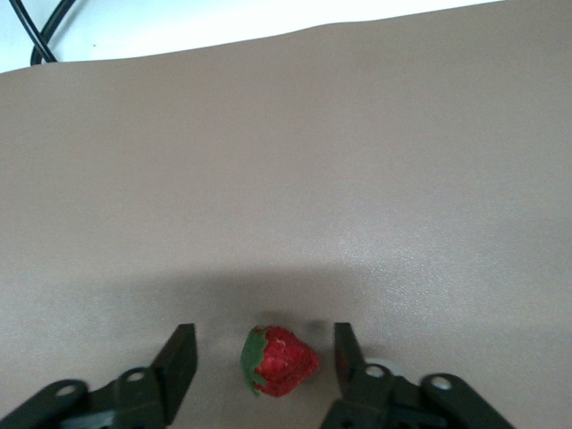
Query: So how far away from us is the spot at pixel (334, 58) in this picture? I need it in centimeters. Round it. Reply in plain English.
Result: The camera is separated from the spot at pixel (334, 58) by 20 cm.
Query: What depth does the camera see the spot at pixel (203, 154) at? I need it in centimeters. Round it. Reply in plain English.
Result: The image puts the spot at pixel (203, 154) at a depth of 20 cm.
Query: What's the distance from my viewpoint to the spot at pixel (332, 279)? I need it in centimeters. Round it. Reply in plain English.
Result: Seen from the camera, the spot at pixel (332, 279) lies at a depth of 18 cm.
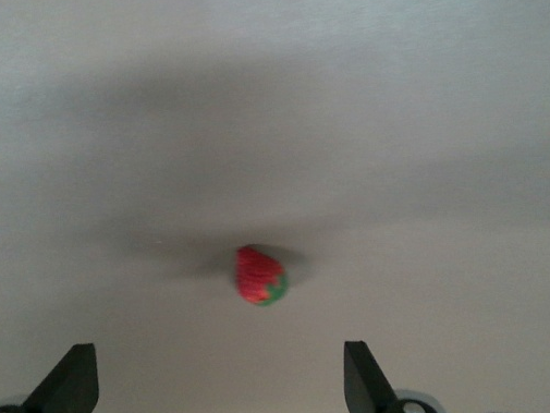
Query: So how far away from us is the spot at pixel (8, 386) in this picture? I need it in centimeters. Round it. Reply in plain English.
Result: The camera is separated from the spot at pixel (8, 386) by 32 cm.
Query: What depth does the camera see the spot at pixel (548, 101) at? I need it in centimeters. Round it. Reply in plain English.
Result: The image puts the spot at pixel (548, 101) at a depth of 24 cm.
Query: What's the distance from my viewpoint to the spot at pixel (282, 88)? I need it in centimeters. Round it. Reply in plain English.
Result: Seen from the camera, the spot at pixel (282, 88) lies at a depth of 24 cm.
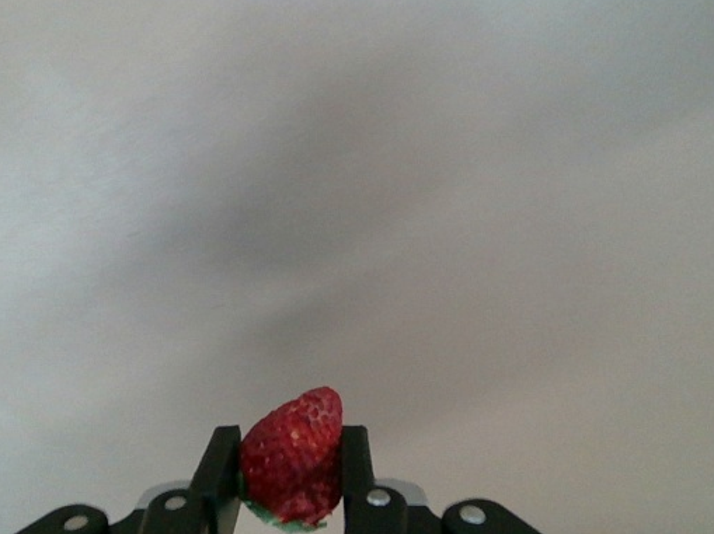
Query: So how far away from us is the spot at pixel (279, 437) in this picture? I need it in centimeters. Round it. Reply in plain English.
Result: The camera is separated from the spot at pixel (279, 437) by 14 cm.
Query: What depth does the camera see the spot at pixel (48, 195) at? I need it in centimeters. Round it. Reply in plain English.
Result: The image puts the spot at pixel (48, 195) at a depth of 31 cm.
Query: What's the distance from my viewpoint to the spot at pixel (605, 48)? I need it in centimeters. Round it. Reply in plain English.
Result: Seen from the camera, the spot at pixel (605, 48) lies at a depth of 25 cm.
